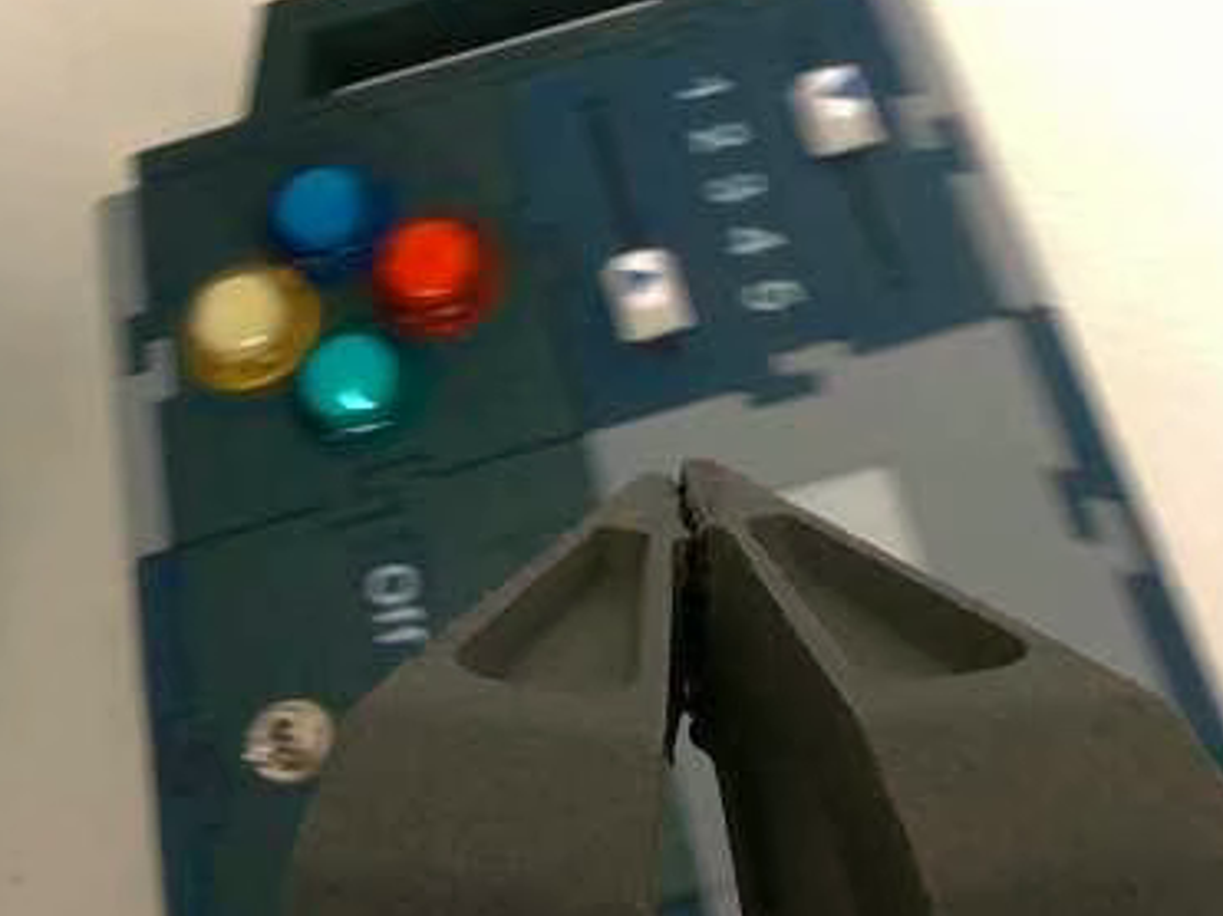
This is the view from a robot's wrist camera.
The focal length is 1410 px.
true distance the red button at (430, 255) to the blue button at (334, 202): 3.0 cm
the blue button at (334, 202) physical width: 2.8 cm
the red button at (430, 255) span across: 2.9 cm
